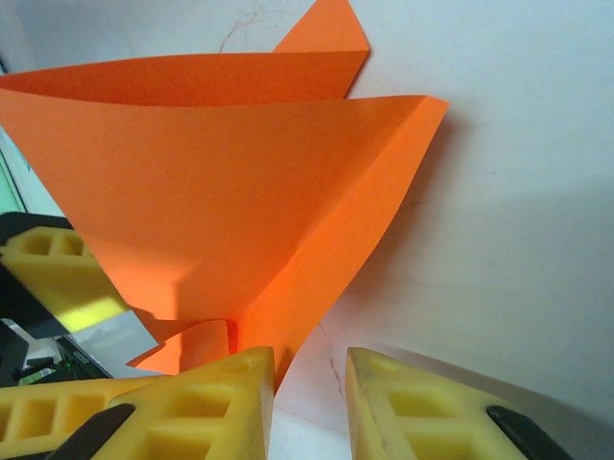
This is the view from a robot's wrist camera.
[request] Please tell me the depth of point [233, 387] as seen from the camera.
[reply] 70 mm
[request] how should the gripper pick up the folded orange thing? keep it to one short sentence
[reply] pinch it gently by an edge so it doesn't get crushed or creased.
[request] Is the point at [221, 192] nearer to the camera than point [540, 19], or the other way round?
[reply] point [540, 19]
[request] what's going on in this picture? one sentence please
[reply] a folded piece of orange paper sits on a white surface, with yellow gripper fingers at the bottom of the view and another yellow and black piece of equipment off to the left.
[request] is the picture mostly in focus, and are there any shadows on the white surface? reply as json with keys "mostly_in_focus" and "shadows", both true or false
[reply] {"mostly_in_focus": true, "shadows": true}
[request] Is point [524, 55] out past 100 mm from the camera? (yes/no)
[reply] no
